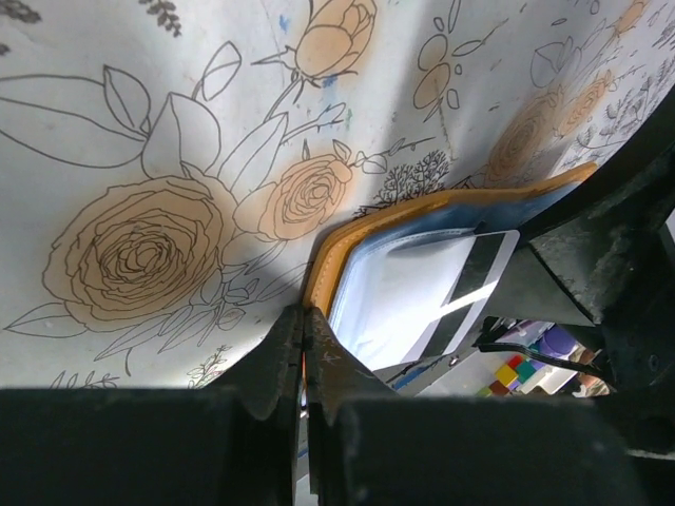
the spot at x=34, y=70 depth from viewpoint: 57 mm.
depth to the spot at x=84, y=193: 73 mm.
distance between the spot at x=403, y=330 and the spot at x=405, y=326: 2 mm.
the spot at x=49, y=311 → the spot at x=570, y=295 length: 180 mm.
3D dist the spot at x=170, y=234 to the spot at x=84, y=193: 21 mm.
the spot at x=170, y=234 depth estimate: 91 mm.
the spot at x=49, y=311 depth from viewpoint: 83 mm.
